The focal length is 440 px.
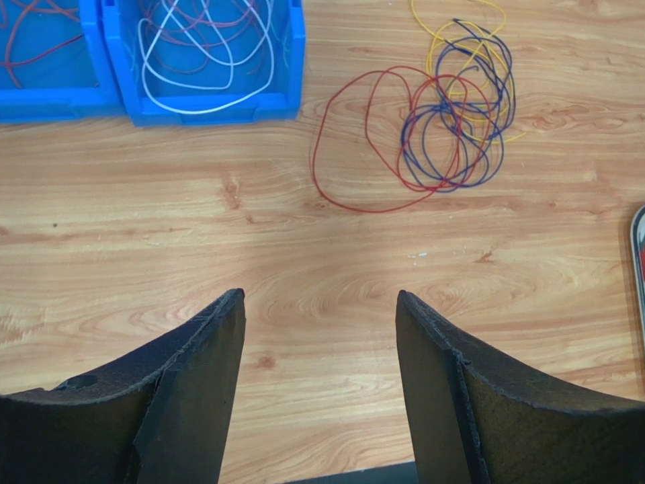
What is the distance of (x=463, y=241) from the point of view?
19.04 inches

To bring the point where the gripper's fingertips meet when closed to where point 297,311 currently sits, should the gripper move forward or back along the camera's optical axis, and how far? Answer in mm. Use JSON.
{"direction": "forward", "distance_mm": 290}

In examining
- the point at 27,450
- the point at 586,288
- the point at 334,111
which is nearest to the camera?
the point at 27,450

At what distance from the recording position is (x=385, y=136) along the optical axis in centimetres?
47.9

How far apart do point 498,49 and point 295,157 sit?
0.286 m

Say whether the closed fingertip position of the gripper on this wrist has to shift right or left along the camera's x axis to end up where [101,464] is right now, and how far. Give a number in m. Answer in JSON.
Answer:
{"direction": "left", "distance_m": 0.028}

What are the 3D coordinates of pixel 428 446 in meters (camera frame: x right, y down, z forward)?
(0.025, 0.049, 0.103)

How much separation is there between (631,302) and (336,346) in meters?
0.368

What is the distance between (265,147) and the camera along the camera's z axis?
45.2 centimetres

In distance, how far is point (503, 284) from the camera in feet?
1.600

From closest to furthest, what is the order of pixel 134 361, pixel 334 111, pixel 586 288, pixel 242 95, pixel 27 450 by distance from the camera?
pixel 27 450 < pixel 134 361 < pixel 242 95 < pixel 334 111 < pixel 586 288

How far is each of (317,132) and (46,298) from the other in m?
0.307

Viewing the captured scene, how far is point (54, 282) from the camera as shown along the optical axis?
15.66 inches

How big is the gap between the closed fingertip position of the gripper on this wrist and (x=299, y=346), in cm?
30.0

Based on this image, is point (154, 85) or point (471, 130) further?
point (471, 130)

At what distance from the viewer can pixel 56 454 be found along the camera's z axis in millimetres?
49

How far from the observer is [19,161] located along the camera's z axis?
404 millimetres

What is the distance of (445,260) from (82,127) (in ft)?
1.289

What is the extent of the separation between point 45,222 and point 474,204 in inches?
17.25

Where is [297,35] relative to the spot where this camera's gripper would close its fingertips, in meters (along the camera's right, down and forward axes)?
(-0.020, -0.187, 0.203)

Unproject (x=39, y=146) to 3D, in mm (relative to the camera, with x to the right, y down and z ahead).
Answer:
(-267, -90, 408)

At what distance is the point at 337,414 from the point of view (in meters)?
0.435

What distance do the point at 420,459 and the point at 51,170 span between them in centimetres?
42.7

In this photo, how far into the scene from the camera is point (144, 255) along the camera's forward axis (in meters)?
0.416

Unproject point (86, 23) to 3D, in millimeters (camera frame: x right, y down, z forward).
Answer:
(-174, -161, 320)

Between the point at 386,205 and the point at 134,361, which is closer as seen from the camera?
the point at 134,361

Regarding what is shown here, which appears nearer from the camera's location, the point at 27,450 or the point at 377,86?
the point at 27,450
